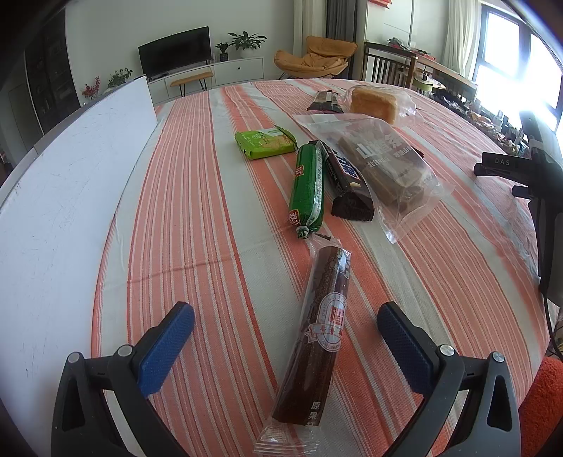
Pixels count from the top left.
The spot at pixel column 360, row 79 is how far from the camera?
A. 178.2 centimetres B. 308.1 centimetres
A. 178.2 centimetres
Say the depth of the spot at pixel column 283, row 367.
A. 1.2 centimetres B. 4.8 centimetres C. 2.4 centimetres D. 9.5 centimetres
D. 9.5 centimetres
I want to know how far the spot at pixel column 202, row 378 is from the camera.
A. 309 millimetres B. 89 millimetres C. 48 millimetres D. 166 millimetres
B. 89 millimetres
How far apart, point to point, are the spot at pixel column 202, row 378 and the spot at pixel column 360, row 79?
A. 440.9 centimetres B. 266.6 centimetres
B. 266.6 centimetres
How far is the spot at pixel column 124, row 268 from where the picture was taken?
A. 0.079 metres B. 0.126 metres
B. 0.126 metres
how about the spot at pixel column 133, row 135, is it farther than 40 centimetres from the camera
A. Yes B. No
B. No
